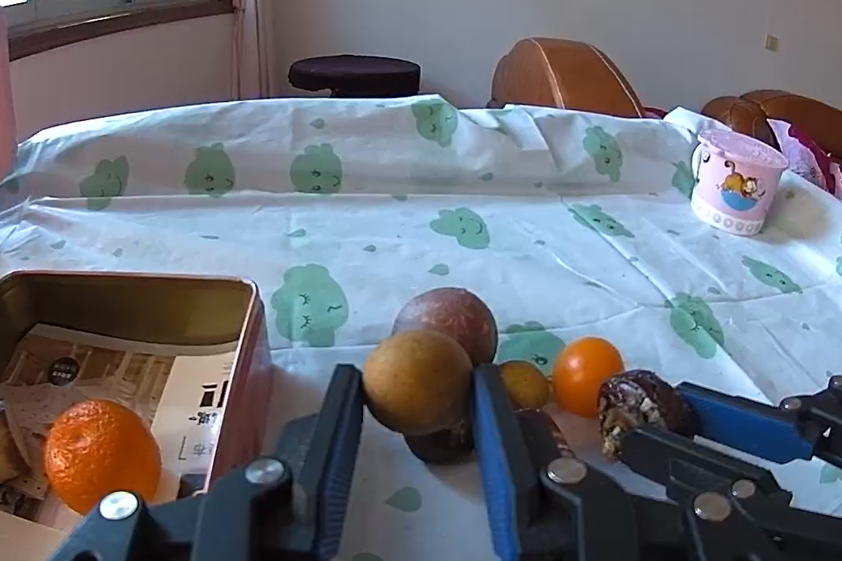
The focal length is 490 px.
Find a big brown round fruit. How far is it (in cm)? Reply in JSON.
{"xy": [458, 313], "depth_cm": 20.1}
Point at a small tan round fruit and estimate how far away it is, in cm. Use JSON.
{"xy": [419, 371], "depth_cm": 10.9}
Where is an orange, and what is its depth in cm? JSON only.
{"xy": [100, 449], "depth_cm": 12.9}
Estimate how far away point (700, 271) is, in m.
0.34
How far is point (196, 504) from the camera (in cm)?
7.1
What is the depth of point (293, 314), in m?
0.26
